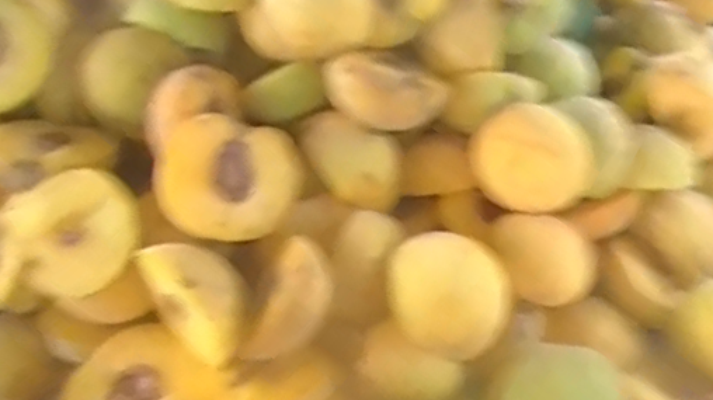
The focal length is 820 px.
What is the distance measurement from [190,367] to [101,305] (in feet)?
0.205

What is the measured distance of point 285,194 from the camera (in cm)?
46.5

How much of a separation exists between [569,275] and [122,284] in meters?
0.248

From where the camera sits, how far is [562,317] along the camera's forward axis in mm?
473

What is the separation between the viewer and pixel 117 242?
0.453 m

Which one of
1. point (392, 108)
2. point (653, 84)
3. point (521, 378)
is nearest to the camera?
point (521, 378)

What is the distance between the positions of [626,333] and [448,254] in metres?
0.129

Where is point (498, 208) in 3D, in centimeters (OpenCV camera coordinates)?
(8.6, 0.5, 48.7)

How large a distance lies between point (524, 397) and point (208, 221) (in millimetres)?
189

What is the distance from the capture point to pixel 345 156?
46.3cm

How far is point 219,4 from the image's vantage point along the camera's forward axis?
19.58 inches

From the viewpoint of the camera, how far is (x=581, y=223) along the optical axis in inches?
19.53

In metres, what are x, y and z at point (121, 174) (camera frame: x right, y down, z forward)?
(-0.141, -0.015, 0.509)

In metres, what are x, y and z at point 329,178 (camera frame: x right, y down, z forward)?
(-0.015, -0.012, 0.465)

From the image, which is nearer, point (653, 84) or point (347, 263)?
point (347, 263)

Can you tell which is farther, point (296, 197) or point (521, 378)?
point (296, 197)

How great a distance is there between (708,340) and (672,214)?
86 mm

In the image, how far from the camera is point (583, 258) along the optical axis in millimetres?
468

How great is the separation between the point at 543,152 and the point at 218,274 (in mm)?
188

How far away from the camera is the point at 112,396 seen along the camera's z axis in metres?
0.456

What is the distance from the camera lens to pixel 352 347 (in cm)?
43.0

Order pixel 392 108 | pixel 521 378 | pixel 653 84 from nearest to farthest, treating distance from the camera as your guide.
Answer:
1. pixel 521 378
2. pixel 392 108
3. pixel 653 84
